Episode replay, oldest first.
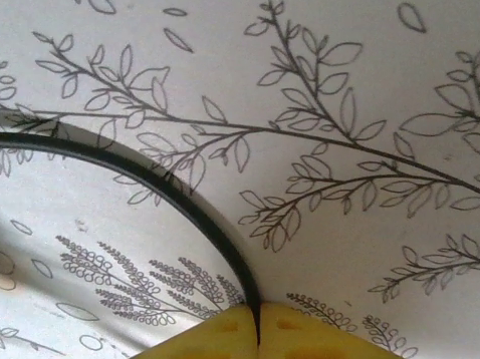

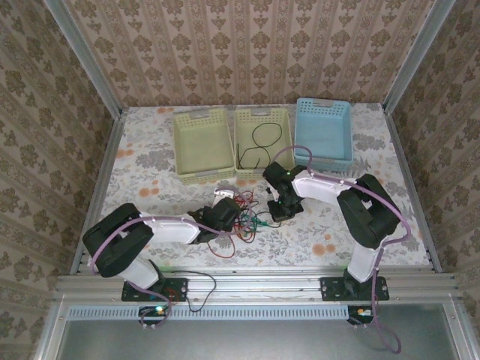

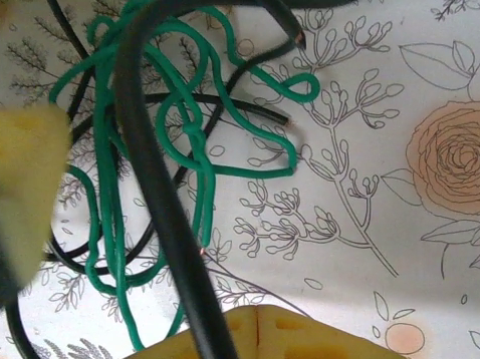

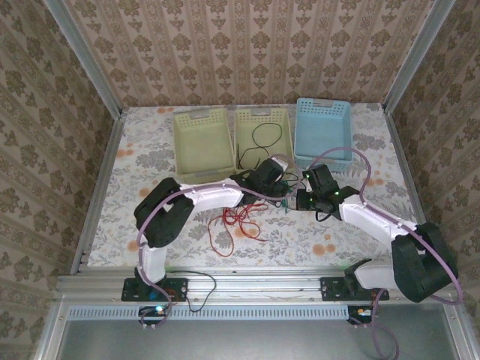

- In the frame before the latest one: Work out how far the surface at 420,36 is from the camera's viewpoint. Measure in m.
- 0.133 meters
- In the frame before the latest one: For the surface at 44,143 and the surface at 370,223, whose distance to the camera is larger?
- The surface at 370,223
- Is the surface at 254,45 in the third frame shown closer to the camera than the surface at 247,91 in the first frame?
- No
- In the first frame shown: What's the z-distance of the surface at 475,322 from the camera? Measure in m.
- 0.083 meters
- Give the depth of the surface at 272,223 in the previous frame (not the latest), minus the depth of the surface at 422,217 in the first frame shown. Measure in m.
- 0.073 meters
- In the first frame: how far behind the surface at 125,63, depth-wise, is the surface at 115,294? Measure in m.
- 0.027 meters
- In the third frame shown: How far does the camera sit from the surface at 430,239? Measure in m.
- 0.131 meters
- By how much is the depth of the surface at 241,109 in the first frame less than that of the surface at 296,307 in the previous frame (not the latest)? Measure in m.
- 0.074 meters
